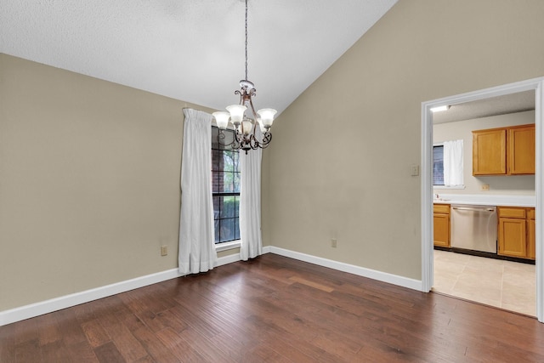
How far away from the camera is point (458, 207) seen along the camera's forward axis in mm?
4520

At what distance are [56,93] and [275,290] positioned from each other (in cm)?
314

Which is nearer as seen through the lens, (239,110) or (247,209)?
(239,110)

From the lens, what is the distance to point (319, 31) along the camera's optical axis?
10.2 ft

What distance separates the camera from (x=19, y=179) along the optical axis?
7.55 feet

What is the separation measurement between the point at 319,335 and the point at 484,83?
9.50 ft

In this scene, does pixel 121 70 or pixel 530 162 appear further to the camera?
pixel 530 162

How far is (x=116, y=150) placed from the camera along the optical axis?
2883 millimetres

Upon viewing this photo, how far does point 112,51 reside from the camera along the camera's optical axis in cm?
254

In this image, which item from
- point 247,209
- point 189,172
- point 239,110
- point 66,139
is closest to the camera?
point 239,110

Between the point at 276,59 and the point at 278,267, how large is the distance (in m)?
2.97

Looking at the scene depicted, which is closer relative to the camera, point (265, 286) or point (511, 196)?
point (265, 286)

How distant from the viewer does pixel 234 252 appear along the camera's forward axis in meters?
4.04

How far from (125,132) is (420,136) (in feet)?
11.4

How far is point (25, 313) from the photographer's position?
2307 millimetres

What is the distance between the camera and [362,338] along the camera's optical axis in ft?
6.55

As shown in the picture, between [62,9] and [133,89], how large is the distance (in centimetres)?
98

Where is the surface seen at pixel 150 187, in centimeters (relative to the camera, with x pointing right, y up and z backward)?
(-154, -8, -314)

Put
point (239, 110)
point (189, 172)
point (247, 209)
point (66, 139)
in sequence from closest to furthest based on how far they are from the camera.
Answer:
point (239, 110), point (66, 139), point (189, 172), point (247, 209)

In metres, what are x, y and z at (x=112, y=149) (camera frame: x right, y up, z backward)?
(-1.83, 0.37, -2.85)

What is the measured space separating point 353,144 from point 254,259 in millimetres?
2410

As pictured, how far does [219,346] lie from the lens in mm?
1916

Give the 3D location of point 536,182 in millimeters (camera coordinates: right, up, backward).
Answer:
(2424, -8, -2270)
